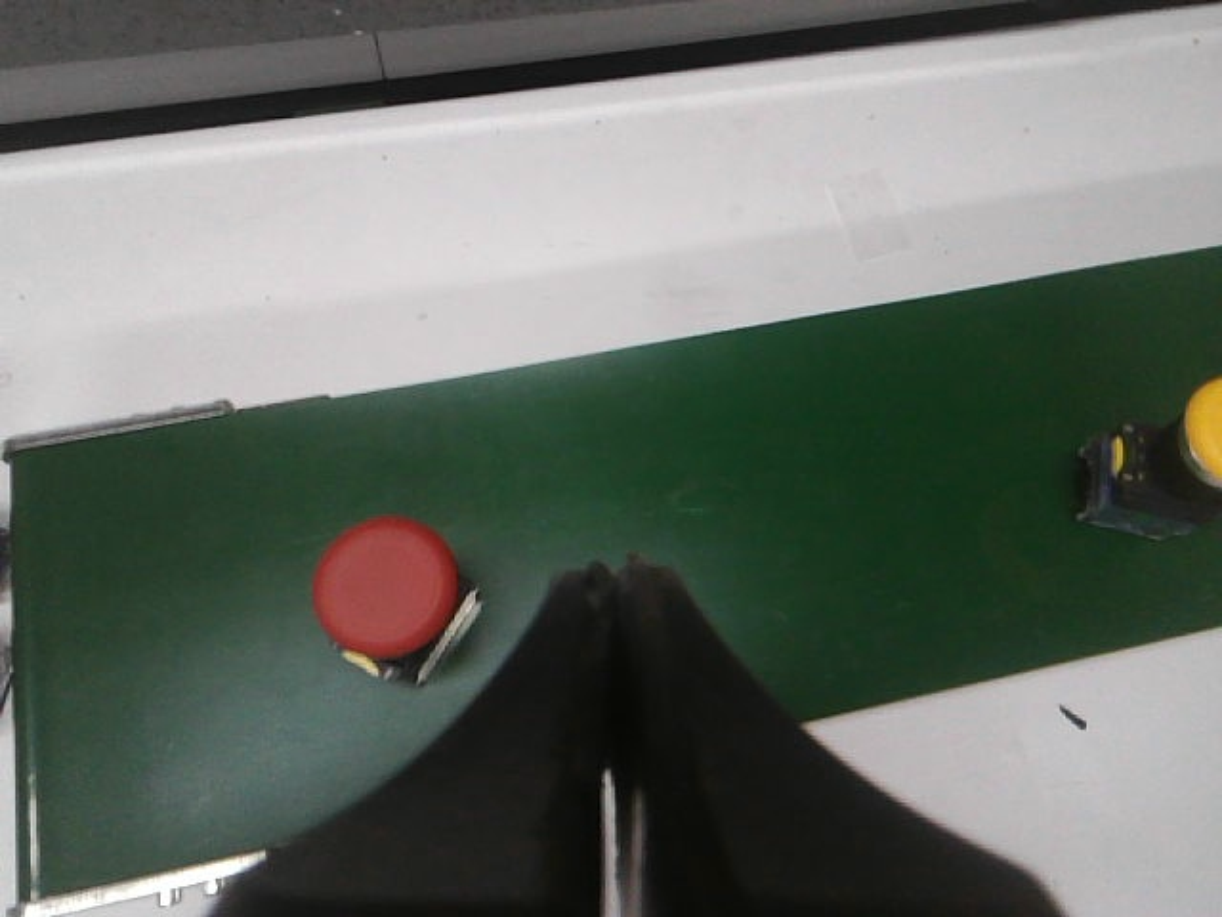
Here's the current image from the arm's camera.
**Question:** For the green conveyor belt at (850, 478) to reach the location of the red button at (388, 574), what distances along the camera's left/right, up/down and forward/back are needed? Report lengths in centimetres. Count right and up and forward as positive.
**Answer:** (-15.3, -2.2, -8.1)

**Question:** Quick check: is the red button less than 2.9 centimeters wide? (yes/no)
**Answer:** No

